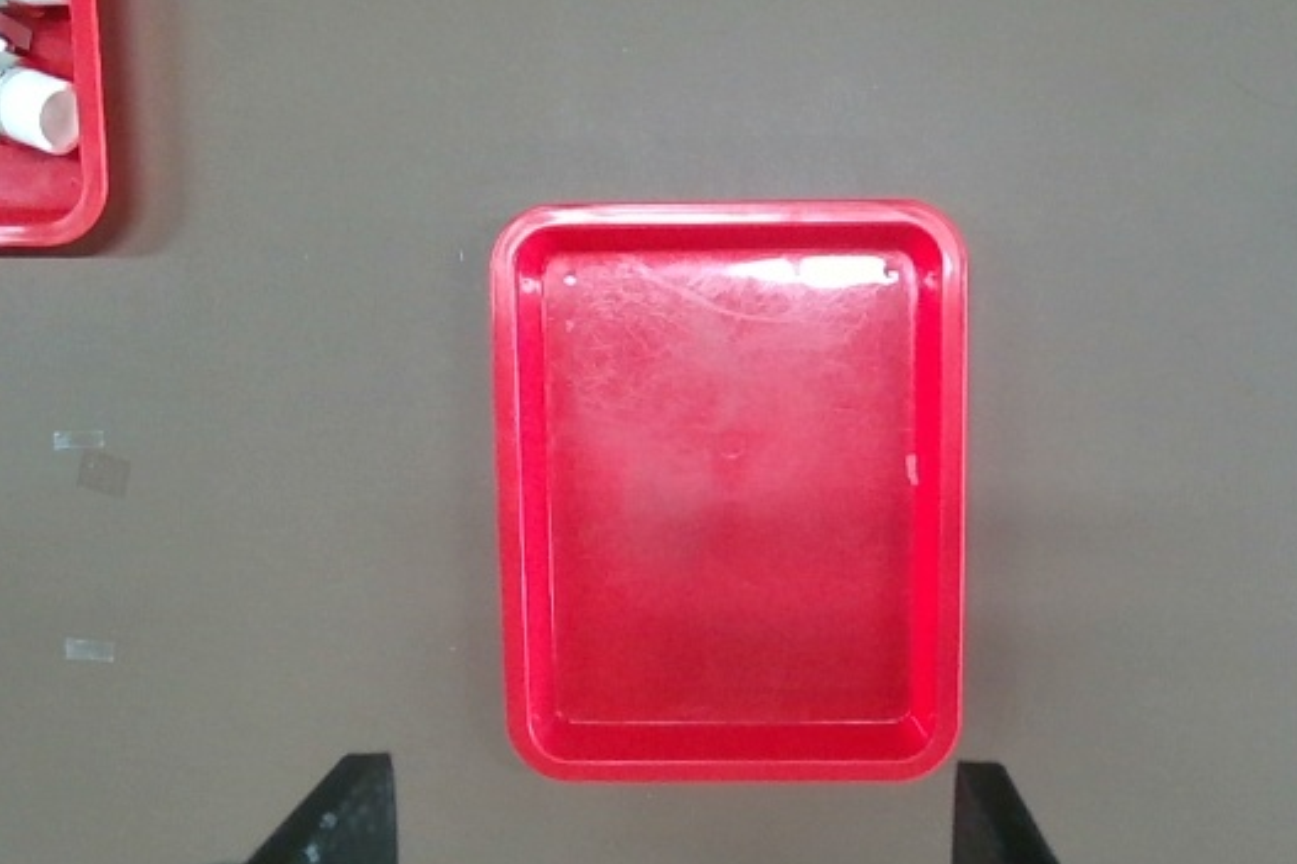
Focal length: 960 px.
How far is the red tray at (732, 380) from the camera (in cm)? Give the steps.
Physical size ≈ 33.3 cm
Edge pixels: (728, 205), (728, 779)
Size in the image = 779 - 205 = 574 px
Depth = focal length · physical size / size in the image = 960 · 33.3 / 574 = 55.7 cm
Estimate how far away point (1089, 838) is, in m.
0.587
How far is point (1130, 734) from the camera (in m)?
0.581
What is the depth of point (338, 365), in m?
0.570
